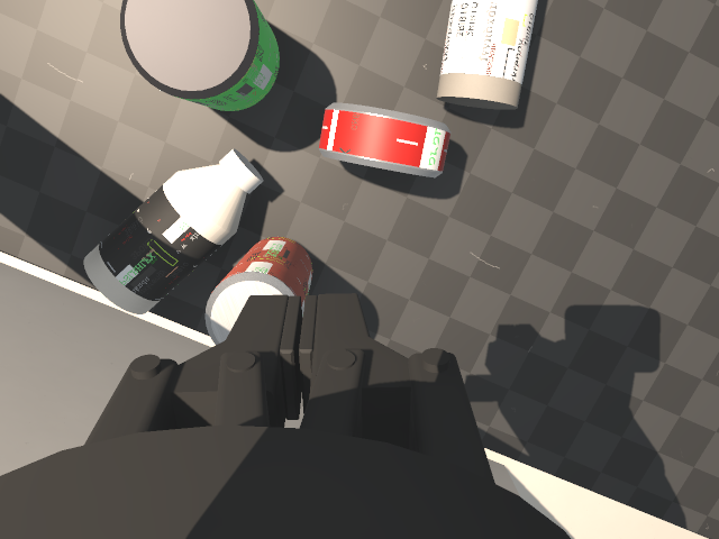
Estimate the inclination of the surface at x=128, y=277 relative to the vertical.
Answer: 82 deg
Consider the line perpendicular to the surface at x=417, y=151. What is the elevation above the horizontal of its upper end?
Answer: 64 deg
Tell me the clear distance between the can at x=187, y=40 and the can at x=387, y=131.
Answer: 43 millimeters
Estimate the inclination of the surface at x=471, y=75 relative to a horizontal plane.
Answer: 26 deg
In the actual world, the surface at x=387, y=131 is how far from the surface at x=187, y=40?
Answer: 121 millimeters
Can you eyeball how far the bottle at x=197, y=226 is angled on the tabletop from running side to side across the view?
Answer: 41 deg
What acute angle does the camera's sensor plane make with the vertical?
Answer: 78 deg
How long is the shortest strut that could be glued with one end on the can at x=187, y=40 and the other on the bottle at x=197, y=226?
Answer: 27 millimeters
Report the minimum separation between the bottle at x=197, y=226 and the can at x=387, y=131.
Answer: 46 millimeters
